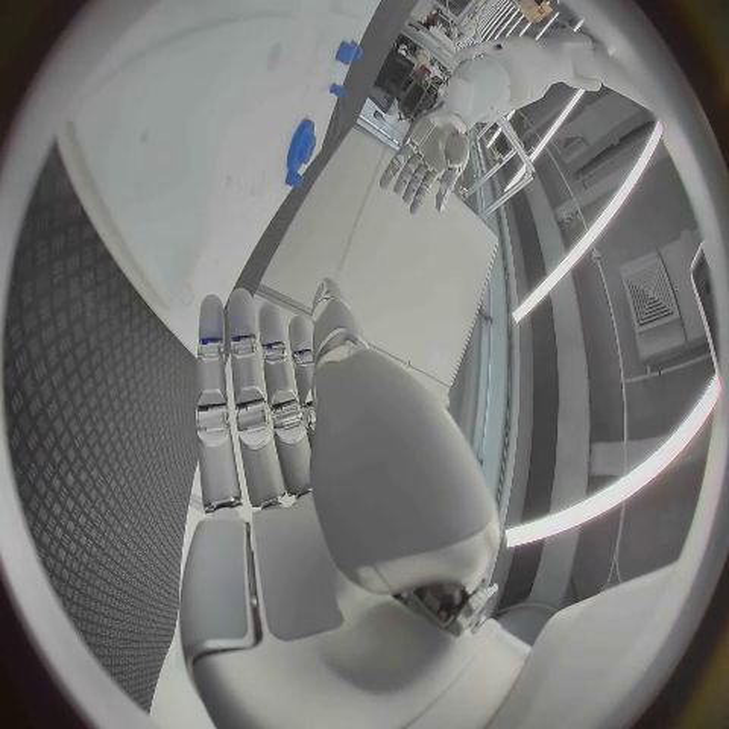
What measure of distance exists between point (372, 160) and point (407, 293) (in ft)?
2.218

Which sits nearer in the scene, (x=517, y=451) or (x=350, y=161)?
(x=350, y=161)

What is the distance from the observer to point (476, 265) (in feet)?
3.947

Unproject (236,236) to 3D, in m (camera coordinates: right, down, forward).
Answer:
(-0.127, -0.107, 0.177)

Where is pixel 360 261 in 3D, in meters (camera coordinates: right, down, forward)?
(0.018, -0.453, 1.089)

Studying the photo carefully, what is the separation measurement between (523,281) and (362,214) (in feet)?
7.319

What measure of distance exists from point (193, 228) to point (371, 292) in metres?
1.077

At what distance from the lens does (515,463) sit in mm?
1412

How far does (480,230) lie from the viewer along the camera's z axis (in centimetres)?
115.5

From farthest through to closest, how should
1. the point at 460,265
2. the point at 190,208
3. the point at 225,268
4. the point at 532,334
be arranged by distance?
1. the point at 532,334
2. the point at 460,265
3. the point at 225,268
4. the point at 190,208

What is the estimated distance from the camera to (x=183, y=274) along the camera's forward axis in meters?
0.117

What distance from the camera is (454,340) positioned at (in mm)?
1299

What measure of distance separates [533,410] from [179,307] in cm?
245.7

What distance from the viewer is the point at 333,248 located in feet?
3.445

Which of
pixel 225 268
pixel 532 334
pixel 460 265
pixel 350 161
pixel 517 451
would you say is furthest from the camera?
pixel 532 334

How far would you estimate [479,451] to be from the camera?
6.066 feet

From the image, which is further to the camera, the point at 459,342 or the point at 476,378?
the point at 476,378

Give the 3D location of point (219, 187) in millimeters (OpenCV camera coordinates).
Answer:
(-106, -109, 115)

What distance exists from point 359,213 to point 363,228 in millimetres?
75

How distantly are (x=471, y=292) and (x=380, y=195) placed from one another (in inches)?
30.78

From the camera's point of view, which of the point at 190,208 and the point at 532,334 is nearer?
the point at 190,208

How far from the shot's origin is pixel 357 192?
0.997 metres

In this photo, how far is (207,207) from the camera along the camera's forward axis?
0.112m
